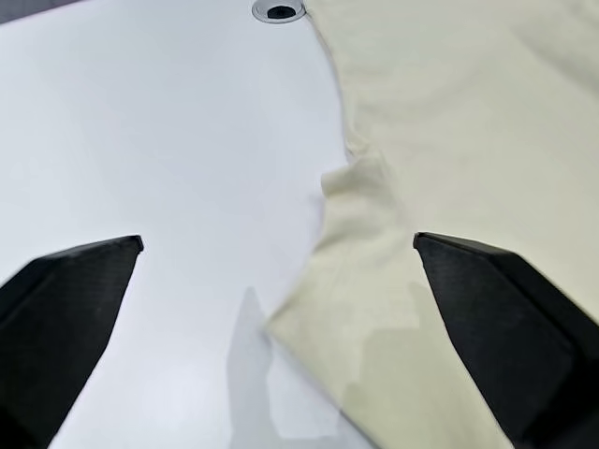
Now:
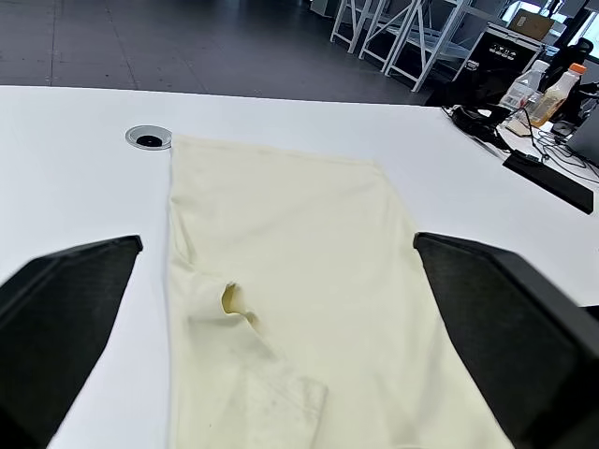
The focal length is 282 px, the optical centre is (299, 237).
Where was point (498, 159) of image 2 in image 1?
out of view
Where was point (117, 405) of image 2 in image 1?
[383, 302]
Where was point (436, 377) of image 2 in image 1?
out of view
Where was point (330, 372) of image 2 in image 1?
out of view
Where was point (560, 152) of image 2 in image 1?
out of view
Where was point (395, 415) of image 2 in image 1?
out of view
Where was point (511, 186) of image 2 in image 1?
out of view
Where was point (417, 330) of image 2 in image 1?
out of view
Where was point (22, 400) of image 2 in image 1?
on the gripper
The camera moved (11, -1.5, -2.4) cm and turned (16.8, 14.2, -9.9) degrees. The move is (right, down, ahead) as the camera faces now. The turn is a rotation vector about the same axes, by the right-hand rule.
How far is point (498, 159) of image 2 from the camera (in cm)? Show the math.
Match in image 1: out of view, so can't triangulate
Depth by eye ≈ 68.9 cm
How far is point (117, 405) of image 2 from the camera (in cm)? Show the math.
Match in image 1: (383, 302)
Lens distortion: small
Without the rotation = (383, 302) rotated by (-16.8, -14.2, 9.9) degrees = (295, 403)
Parallax in x = 295 - 117 = 178 px
Pixels from centre = 295 - 299 = -4 px
Depth = (focal length · move right - pixels from centre · move ahead) / parallax = (282 · 11 - (-4) · (-2.4)) / 178 = (3102 - 9.6) / 178 = 3092.4 / 178 = 17.4 cm
